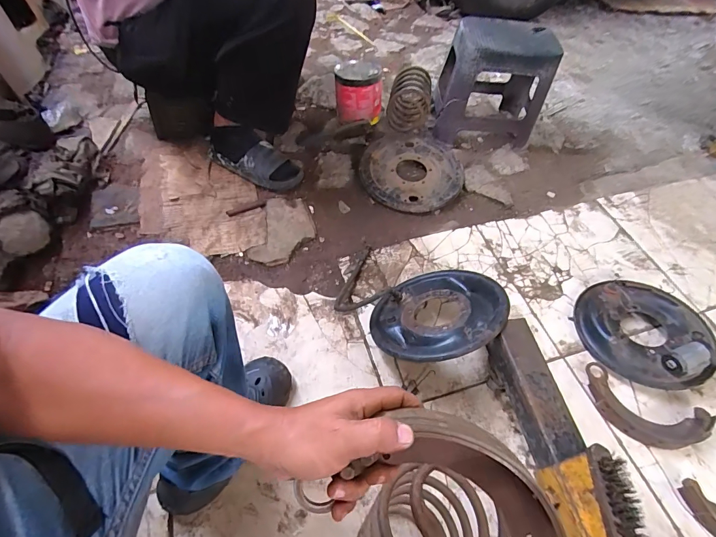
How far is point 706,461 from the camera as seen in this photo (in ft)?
2.343

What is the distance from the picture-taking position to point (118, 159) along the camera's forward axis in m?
1.065

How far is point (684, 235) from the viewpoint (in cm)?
104.6

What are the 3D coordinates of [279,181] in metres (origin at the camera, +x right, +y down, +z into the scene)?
(-0.217, -0.240, 1.051)

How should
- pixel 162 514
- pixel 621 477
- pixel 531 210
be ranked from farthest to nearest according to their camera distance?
pixel 531 210 → pixel 162 514 → pixel 621 477

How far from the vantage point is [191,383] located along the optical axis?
0.302 meters

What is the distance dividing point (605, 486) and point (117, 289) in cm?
63.2

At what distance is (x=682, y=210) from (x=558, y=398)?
0.876 m

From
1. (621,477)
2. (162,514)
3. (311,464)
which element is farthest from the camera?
(162,514)

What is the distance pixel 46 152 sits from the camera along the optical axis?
3.081ft

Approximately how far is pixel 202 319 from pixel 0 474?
18.7cm

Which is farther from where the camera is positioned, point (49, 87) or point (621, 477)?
point (49, 87)

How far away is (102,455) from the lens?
0.335m

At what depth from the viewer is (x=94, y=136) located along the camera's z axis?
3.638ft

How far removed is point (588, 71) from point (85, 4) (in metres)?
1.738

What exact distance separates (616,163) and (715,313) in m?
0.547

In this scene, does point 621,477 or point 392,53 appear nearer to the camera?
point 621,477

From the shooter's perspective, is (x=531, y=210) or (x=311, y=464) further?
(x=531, y=210)

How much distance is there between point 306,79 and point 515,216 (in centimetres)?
94.7

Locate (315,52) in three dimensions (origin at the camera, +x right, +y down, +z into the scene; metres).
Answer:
(-0.179, -0.915, 1.605)

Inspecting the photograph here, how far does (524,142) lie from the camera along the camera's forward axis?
1.239 meters

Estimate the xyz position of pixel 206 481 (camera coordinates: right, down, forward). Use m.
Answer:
(-0.225, 0.316, 0.561)

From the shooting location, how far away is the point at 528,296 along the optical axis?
92.0 cm
